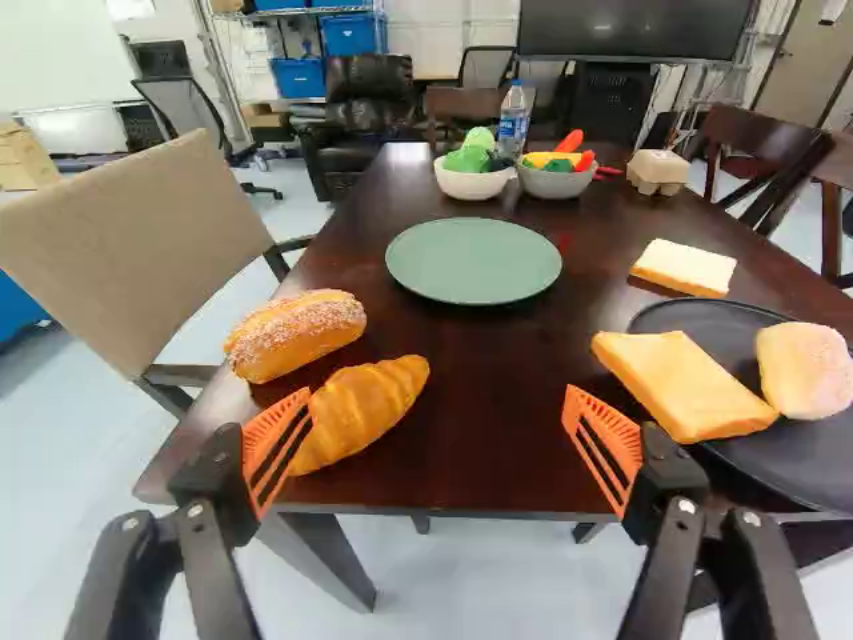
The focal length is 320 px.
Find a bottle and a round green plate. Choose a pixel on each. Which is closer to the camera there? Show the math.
Bottle: pixel (513, 120), depth ≈ 70.7 cm
Round green plate: pixel (476, 260), depth ≈ 46.9 cm
Comparison: 46.9 < 70.7
Closer: round green plate
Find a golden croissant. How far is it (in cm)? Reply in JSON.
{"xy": [363, 411], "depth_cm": 24.0}
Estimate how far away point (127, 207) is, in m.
0.50
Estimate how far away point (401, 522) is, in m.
0.86
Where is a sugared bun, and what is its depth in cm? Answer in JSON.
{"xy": [296, 334], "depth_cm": 29.5}
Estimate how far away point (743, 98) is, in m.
3.18
